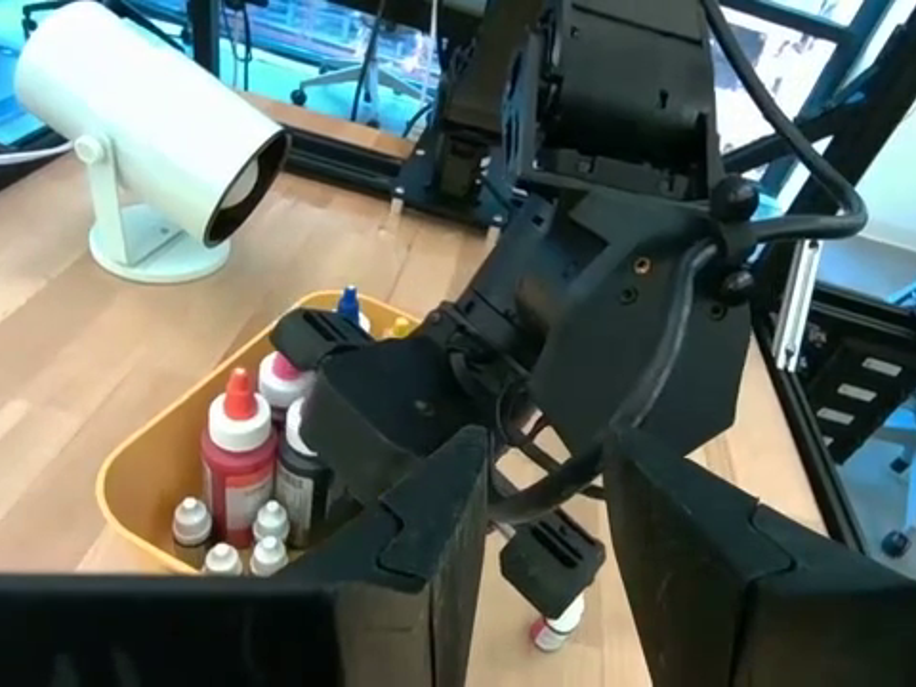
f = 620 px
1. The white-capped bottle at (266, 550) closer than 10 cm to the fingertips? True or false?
False
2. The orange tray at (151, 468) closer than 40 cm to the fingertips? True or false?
True
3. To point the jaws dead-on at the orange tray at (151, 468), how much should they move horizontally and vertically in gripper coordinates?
17.3 cm left, 9.9 cm down
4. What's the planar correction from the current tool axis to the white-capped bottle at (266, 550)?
12.0 cm left, 13.9 cm down
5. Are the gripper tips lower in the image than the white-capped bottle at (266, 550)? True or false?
False
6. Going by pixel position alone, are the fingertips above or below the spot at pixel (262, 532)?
Above
